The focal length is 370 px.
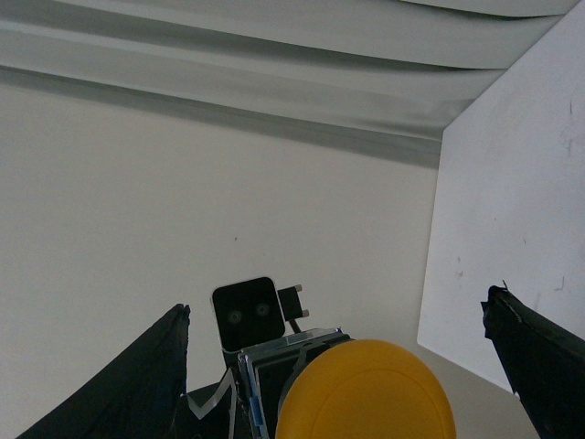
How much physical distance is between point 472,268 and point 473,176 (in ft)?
0.54

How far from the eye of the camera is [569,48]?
0.45 m

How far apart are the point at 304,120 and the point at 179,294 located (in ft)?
1.54

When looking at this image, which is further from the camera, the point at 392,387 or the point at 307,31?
the point at 307,31

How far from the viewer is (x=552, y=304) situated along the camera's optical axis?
0.40 meters

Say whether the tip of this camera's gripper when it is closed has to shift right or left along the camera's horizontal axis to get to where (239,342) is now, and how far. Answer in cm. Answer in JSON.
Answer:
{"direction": "left", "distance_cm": 4.3}

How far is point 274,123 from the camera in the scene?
819mm

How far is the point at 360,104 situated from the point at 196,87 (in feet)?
1.09

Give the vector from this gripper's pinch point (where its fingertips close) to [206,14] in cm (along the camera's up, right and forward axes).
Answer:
(30.9, -12.6, 39.2)

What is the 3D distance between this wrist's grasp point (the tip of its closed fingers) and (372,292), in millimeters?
710

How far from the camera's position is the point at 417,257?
0.79 m

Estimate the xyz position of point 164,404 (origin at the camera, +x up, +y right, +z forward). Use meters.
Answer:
(-0.042, -0.030, 0.084)

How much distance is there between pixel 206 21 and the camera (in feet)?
1.66

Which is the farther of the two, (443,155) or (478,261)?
(443,155)

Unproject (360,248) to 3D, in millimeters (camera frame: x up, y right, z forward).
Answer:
(-53, 147, 792)

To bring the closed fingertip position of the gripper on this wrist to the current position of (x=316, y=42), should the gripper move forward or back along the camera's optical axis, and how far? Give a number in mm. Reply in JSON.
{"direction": "forward", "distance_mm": 424}

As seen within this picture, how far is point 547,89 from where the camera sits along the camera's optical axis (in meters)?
0.47

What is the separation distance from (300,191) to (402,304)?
328 mm

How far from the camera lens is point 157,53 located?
605mm

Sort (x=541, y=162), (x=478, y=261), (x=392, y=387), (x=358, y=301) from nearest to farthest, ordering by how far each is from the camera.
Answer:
1. (x=392, y=387)
2. (x=541, y=162)
3. (x=478, y=261)
4. (x=358, y=301)

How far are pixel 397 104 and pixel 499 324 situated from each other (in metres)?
0.71

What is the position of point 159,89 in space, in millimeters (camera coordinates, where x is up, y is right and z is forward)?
(283, -281, 760)

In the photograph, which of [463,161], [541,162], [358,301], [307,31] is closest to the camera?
[541,162]

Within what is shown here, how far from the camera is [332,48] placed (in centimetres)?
53.4

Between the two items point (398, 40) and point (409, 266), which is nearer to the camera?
point (398, 40)

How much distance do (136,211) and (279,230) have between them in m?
0.31

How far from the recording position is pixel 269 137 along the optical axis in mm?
814
